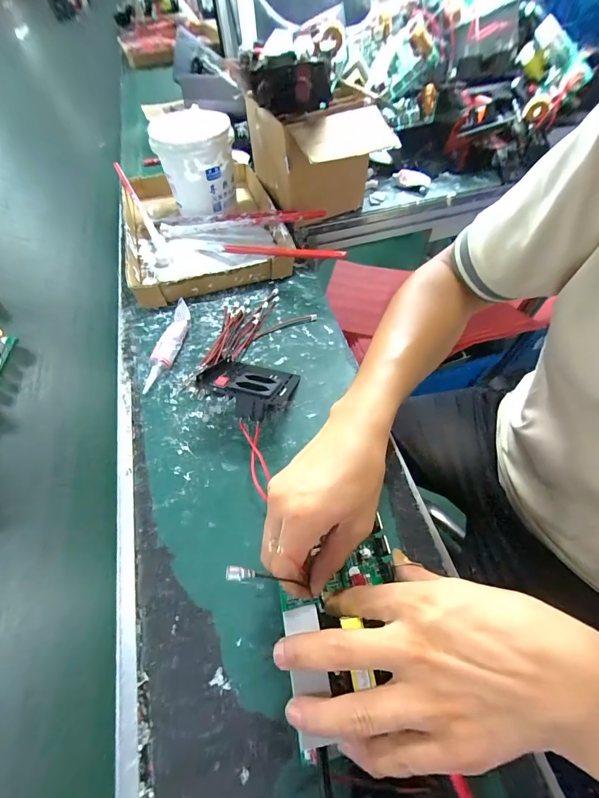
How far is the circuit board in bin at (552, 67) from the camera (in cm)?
55.6
